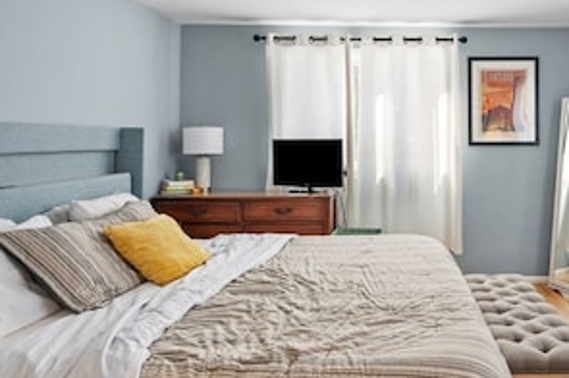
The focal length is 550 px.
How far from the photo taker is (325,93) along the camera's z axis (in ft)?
16.5

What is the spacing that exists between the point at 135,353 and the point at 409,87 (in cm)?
367

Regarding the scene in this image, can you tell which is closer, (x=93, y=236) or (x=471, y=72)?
(x=93, y=236)

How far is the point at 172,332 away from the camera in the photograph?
208 centimetres

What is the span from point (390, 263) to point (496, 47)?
2.90m

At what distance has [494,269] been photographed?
16.4 feet

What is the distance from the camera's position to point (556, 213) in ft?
15.5

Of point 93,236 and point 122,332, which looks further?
point 93,236

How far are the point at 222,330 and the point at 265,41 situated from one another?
3.55 meters

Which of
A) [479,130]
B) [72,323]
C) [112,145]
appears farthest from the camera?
[479,130]

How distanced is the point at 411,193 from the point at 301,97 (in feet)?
4.40

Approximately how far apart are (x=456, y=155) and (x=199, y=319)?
10.7 feet

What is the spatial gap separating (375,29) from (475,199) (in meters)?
1.85

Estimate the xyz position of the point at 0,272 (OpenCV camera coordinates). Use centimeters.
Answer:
(-99, 29, 235)

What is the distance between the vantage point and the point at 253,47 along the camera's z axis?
515cm

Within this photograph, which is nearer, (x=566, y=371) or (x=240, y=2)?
(x=566, y=371)

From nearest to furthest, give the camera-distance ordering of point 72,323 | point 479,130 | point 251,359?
point 251,359 → point 72,323 → point 479,130

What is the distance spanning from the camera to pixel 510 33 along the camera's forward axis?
4.75 meters

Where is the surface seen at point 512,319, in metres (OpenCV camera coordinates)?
(1.07, 0.61, 2.48)

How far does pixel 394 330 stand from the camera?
1.96 meters

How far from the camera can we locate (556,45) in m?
4.69

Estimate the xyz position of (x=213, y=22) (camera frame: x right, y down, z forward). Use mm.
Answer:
(-600, -1529, 5131)

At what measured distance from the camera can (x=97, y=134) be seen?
3.90 metres
